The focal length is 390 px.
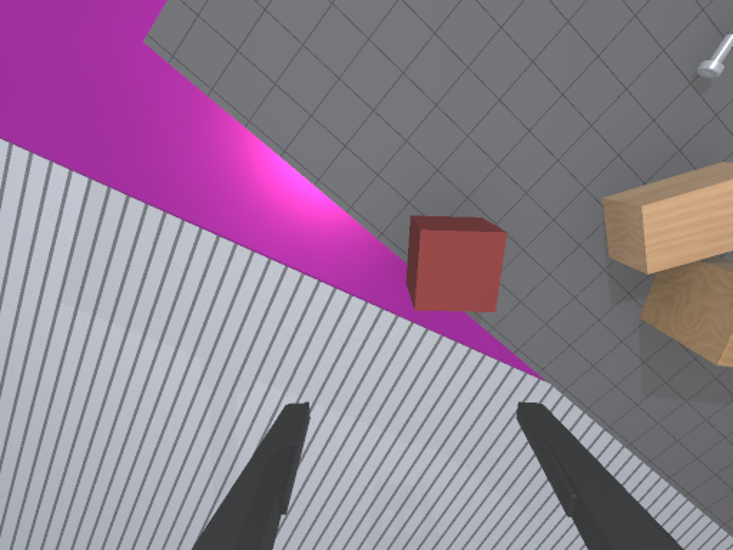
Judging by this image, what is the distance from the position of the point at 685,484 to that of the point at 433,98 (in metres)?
0.306

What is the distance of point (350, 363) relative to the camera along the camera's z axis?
1.251 m

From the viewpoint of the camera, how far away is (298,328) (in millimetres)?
1211

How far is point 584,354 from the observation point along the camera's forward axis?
233 mm

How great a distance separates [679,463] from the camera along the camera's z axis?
0.850 feet

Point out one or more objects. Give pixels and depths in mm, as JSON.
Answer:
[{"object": "block", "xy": [454, 264], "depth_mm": 174}, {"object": "bolt", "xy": [716, 58], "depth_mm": 177}]

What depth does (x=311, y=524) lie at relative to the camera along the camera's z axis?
4.819 feet

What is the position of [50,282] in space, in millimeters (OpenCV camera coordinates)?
(-946, 24, 1157)

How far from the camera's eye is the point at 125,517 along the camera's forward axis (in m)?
1.450

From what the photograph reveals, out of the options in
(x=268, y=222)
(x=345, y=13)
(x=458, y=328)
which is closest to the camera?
(x=345, y=13)

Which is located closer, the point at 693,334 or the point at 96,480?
the point at 693,334

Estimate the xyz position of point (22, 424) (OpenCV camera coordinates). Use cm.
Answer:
(-117.2, 50.9, 131.6)

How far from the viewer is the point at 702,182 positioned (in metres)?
0.179

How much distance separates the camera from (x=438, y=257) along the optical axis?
0.568 ft

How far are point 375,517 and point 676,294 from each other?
1.557m

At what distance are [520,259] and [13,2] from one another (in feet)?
0.895

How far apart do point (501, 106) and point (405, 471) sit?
1443 millimetres

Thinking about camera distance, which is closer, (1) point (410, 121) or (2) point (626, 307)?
(1) point (410, 121)
